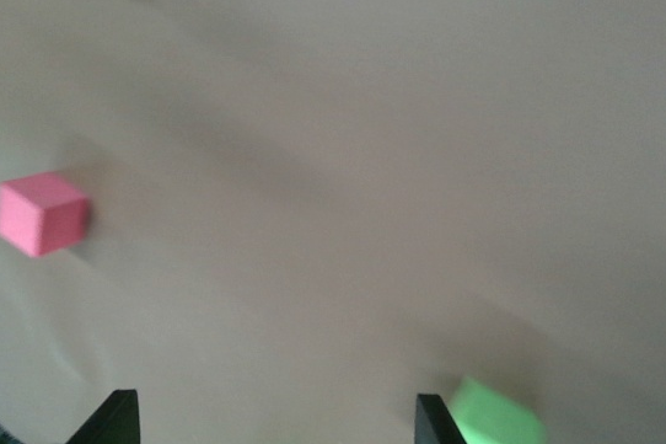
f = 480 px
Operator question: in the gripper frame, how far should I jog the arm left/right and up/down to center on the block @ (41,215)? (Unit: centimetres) left by 25.4 cm; up by 3.9 cm
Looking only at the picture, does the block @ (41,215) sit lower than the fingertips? no
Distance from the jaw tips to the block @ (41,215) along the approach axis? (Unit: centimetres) 31.1 cm
